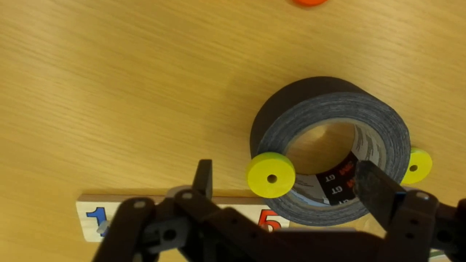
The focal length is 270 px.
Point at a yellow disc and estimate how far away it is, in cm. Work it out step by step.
Location: (271, 175)
Edges: (246, 175), (295, 175)
Size in pixels = 295 − 246 = 49 px
Real size ≈ 3.6 cm
Distance from the camera = focal length × real size / size in pixels = 270 × 3.6 / 49 = 19.8 cm
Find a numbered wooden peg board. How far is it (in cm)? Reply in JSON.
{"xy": [96, 206], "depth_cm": 26.8}
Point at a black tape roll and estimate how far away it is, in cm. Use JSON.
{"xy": [321, 100], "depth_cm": 18.3}
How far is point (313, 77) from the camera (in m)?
0.223
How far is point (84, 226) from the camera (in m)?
0.280
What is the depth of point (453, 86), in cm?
22.9
